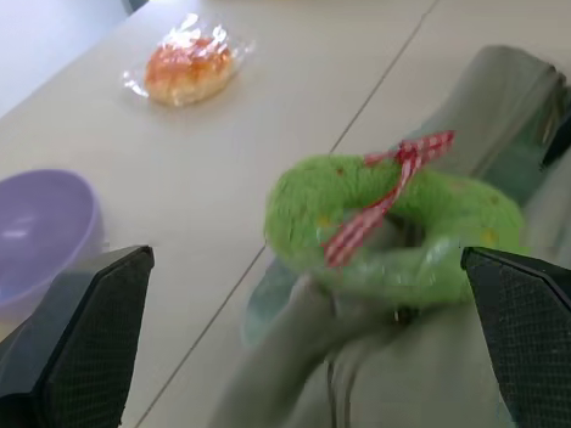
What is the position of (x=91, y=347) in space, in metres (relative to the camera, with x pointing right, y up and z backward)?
(-0.029, -0.020, -0.069)

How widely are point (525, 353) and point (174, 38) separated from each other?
57.1cm

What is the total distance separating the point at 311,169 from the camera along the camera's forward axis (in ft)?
0.614

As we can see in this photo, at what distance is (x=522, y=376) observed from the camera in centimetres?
8.1

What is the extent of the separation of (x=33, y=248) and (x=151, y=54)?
32.9 cm

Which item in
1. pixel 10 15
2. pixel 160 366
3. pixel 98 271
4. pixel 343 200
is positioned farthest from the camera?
pixel 10 15

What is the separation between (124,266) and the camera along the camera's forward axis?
0.280 ft

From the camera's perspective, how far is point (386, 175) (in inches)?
7.34

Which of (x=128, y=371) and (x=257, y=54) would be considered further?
(x=257, y=54)

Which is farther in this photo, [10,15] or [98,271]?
[10,15]

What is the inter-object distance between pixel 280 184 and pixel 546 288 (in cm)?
12.0

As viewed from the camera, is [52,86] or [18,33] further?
[18,33]

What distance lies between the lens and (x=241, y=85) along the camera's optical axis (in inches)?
21.24

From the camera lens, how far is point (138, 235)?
0.402m

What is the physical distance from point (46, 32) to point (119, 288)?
3.343 ft

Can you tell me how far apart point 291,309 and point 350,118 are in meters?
0.329

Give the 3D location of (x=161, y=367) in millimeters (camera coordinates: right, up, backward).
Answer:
(-84, -105, -319)

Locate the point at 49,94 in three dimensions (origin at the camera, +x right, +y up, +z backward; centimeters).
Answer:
(-29.8, 15.2, -59.5)

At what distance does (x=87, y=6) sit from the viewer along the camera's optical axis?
981 mm

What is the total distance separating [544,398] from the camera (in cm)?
7.5

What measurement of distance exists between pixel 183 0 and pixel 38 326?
2.408 feet

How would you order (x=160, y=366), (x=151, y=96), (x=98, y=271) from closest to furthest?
(x=98, y=271)
(x=160, y=366)
(x=151, y=96)

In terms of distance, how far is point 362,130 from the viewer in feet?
1.520
